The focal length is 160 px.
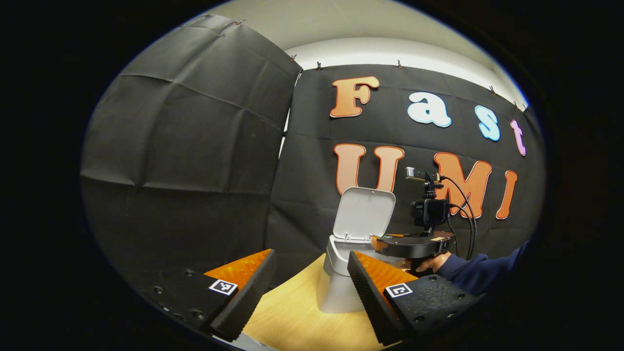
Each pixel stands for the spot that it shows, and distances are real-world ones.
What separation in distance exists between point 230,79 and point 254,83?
0.15 meters

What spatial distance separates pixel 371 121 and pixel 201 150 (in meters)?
0.82

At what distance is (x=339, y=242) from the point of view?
1.640ft

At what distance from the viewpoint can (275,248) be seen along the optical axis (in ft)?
2.85

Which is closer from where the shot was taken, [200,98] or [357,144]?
[200,98]

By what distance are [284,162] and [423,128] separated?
0.80 metres

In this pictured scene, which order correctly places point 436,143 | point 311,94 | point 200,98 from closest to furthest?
point 200,98 < point 436,143 < point 311,94

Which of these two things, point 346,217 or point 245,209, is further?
point 245,209

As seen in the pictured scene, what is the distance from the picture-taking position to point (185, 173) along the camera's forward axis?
429 mm

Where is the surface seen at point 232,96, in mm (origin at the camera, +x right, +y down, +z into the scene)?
(-357, -419, 539)

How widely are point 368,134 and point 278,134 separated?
0.51 m

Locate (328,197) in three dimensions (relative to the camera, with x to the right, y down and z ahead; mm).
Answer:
(83, 107, 824)

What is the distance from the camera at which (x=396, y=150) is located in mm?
640

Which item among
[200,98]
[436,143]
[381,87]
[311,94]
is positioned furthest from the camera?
[311,94]

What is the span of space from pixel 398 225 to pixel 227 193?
0.81 meters

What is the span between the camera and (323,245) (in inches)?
32.54

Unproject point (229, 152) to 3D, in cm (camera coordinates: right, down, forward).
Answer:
(-35.6, -13.0, 59.7)

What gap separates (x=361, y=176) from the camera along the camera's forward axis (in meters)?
0.75

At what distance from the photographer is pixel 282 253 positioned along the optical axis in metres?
0.87

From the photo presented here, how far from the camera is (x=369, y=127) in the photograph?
74.6 centimetres

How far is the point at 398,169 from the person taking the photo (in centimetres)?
65.1

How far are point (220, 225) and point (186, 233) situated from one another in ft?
0.56

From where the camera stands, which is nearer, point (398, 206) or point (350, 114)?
point (398, 206)
